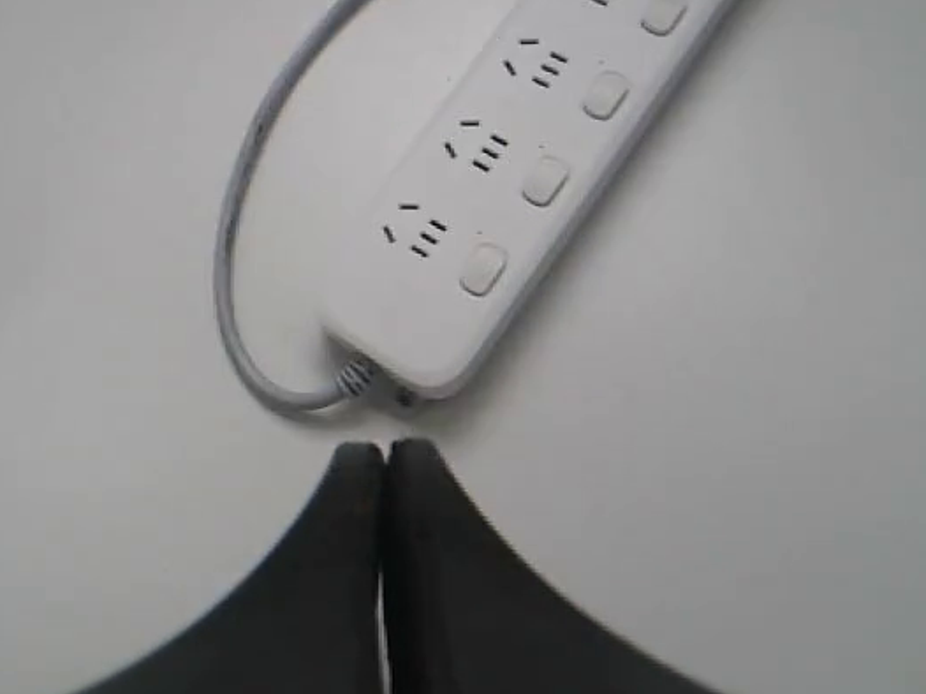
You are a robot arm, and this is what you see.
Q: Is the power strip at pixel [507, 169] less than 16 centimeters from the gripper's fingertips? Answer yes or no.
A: No.
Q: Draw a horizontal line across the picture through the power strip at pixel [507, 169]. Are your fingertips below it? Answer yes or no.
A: Yes.
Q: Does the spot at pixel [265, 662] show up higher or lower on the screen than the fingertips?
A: Lower.
